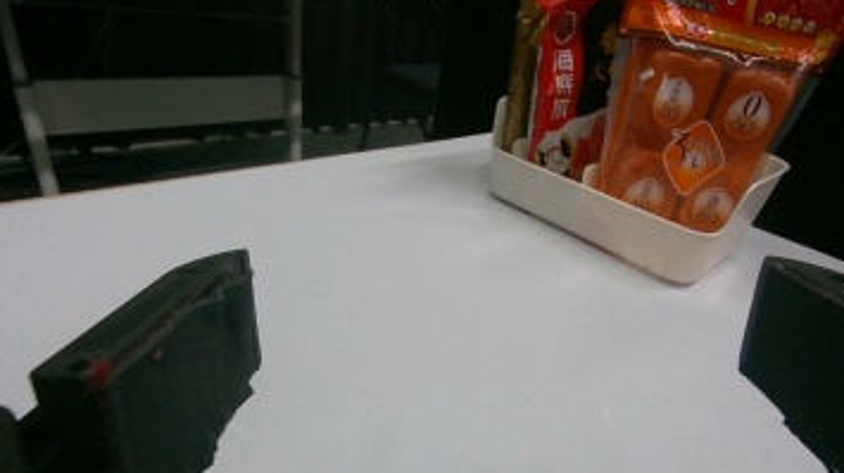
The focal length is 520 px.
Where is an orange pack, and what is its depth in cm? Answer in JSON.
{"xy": [733, 36], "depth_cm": 35.1}
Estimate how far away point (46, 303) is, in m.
0.284
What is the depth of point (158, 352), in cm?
6.5
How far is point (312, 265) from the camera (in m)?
0.359
